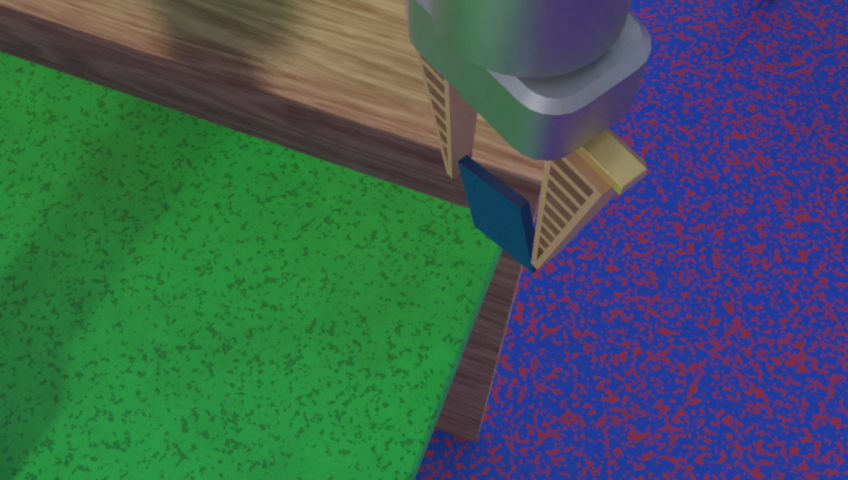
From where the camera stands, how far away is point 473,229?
2.080ft

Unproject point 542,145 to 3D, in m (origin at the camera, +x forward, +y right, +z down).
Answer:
(0.351, 0.043, -0.034)

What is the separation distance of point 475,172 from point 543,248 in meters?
0.057

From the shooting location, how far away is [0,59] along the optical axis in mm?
690

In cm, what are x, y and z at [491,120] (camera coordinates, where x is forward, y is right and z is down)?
(36.4, 2.5, -4.5)

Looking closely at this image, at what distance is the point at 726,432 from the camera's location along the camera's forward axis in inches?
47.78

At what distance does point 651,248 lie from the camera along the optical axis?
4.392 ft

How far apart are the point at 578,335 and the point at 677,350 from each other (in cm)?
13.0

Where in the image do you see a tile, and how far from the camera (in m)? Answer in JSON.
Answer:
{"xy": [499, 211], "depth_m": 0.484}

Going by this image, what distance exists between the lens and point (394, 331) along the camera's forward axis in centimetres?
59.7

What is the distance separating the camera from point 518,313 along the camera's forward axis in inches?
50.56

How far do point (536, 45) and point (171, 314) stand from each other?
1.174 feet

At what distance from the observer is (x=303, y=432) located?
0.564 metres

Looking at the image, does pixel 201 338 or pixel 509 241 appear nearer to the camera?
pixel 509 241

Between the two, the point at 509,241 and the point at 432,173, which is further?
the point at 432,173

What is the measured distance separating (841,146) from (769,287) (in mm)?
278

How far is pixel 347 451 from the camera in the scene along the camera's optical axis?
0.560 metres

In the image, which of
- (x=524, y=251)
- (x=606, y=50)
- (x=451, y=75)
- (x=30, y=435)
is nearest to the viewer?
(x=606, y=50)
